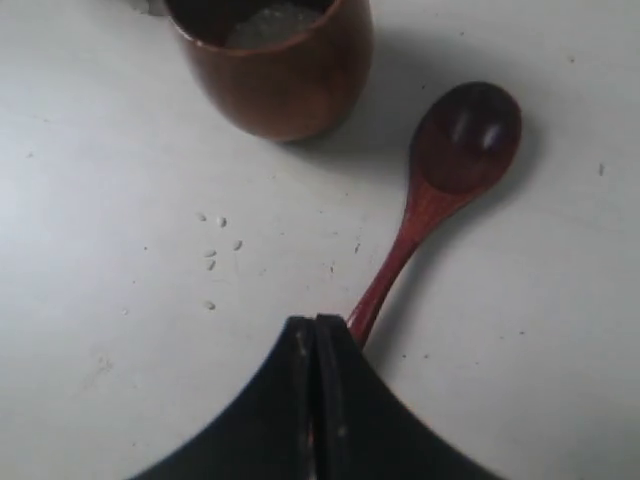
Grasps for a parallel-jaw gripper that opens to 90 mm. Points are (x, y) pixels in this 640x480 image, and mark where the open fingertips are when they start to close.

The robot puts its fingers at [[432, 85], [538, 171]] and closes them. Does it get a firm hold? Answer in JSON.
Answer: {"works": true}

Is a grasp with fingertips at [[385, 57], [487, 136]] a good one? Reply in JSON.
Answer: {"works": false, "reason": "finger_hits_object"}

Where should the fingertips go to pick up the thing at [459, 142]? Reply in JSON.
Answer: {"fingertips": [[392, 147], [535, 158]]}

